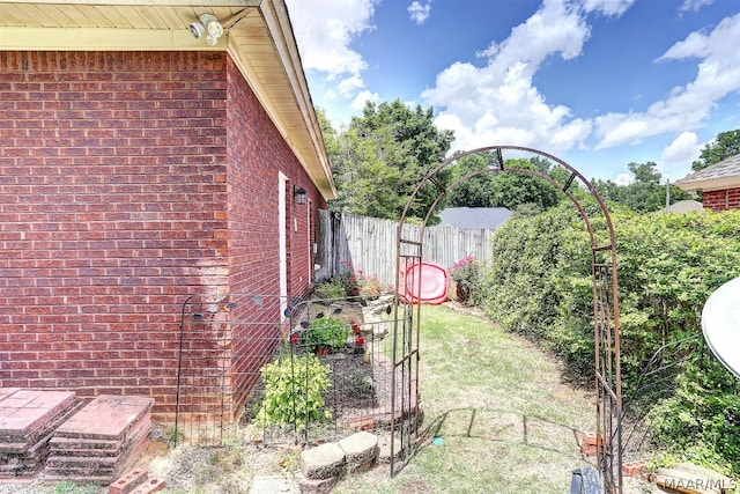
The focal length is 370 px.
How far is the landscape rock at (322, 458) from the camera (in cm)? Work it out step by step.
Edges: (300, 461), (345, 461)
Actual span ≈ 29.9 cm
Span in pixels = 345 - 300 = 45 px
Depth = focal length * actual span / span in pixels = 370 * 29.9 / 45 = 245.8 cm
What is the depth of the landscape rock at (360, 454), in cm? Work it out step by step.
Edges: (341, 449), (377, 437)
Actual span ≈ 27.6 cm
Span in pixels = sqrt((377 - 341)^2 + (449 - 437)^2) = 38 px
Depth = focal length * actual span / span in pixels = 370 * 27.6 / 38 = 268.7 cm
